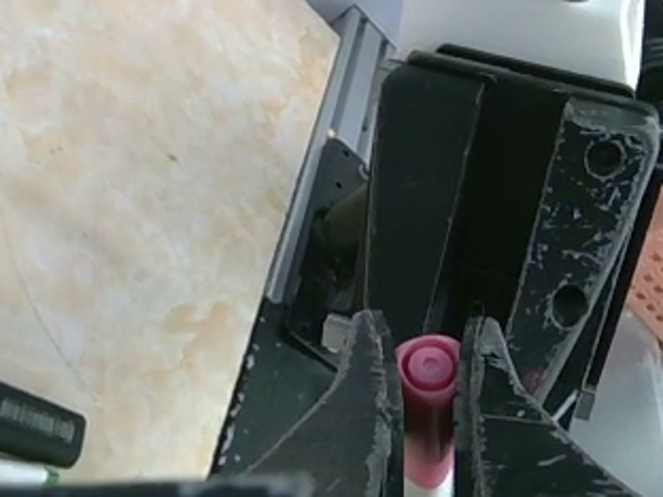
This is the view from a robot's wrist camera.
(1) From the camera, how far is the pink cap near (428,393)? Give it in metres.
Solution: Roughly 0.107 m.
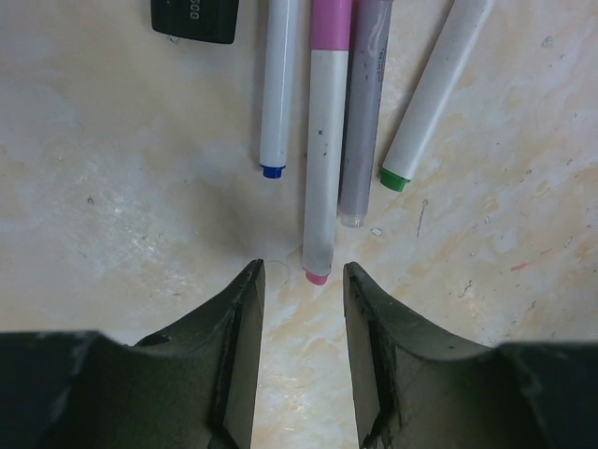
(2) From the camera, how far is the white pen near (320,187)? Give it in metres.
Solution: Roughly 0.140 m.
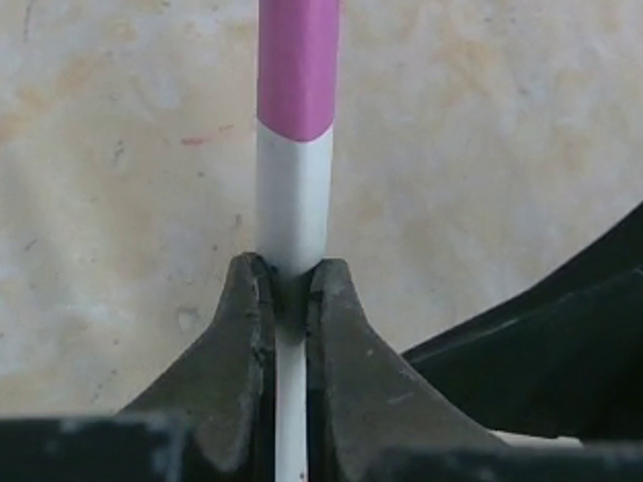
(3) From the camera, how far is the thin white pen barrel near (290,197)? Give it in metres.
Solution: Roughly 0.131 m.
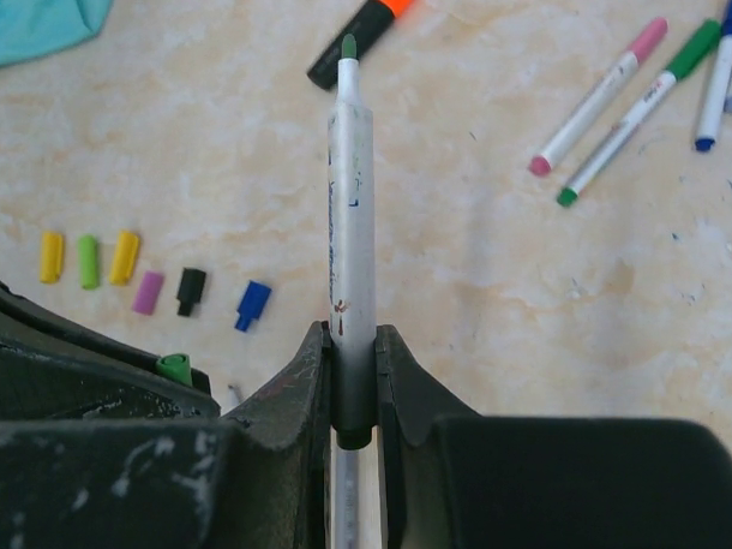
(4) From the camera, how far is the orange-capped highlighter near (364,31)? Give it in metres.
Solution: Roughly 0.336 m.
